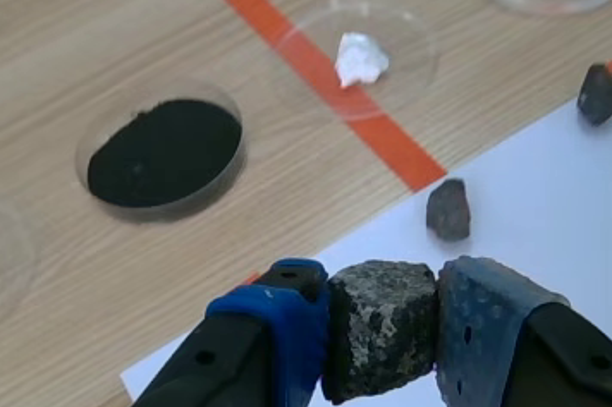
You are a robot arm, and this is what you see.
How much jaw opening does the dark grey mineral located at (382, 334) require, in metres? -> 0.023
